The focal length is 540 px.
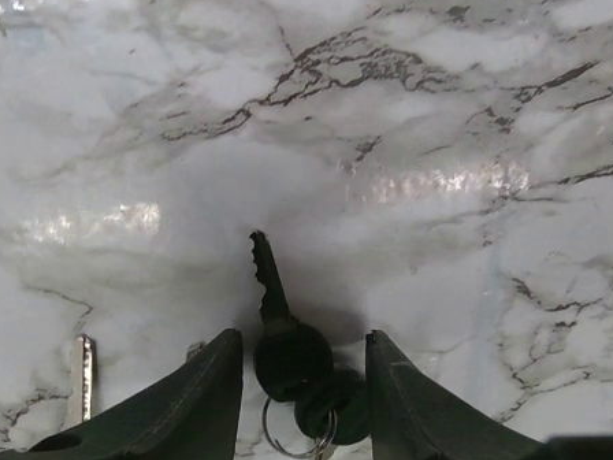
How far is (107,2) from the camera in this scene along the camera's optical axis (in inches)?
4.59

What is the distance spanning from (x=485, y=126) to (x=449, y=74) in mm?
16

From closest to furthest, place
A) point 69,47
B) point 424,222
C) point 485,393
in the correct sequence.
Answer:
point 69,47 < point 424,222 < point 485,393

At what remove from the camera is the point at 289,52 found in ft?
0.41

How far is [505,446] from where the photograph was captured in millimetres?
67

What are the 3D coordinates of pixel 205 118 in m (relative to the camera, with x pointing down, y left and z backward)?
(-0.026, 0.023, -0.127)

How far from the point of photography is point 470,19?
0.12m

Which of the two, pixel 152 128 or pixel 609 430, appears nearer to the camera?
pixel 152 128

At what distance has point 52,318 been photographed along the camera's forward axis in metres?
0.14

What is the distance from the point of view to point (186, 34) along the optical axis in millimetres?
120

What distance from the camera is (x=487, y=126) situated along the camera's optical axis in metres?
0.13

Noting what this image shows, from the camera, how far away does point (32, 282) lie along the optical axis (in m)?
0.14

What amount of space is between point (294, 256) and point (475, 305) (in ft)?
0.18

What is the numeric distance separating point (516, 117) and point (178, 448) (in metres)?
0.11

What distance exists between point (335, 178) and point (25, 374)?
102mm

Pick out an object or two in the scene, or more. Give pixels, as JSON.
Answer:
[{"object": "wire ring", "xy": [274, 444]}]

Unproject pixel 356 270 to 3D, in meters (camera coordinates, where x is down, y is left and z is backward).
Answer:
(0.011, -0.014, -0.146)

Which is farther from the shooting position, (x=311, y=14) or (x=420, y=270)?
(x=420, y=270)
